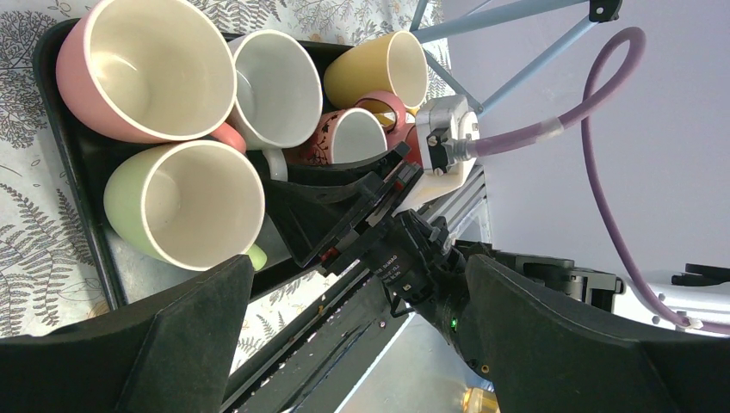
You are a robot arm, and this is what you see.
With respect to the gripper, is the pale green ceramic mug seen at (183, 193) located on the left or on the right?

Left

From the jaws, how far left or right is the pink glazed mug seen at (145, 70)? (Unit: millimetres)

Left: 166mm

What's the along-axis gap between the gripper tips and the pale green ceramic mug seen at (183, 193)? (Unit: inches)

~4.7in

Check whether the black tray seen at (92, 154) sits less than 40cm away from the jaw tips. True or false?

True

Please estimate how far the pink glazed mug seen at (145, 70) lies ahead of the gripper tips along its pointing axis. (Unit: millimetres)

~178mm

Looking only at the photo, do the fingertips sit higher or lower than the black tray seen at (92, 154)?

Lower

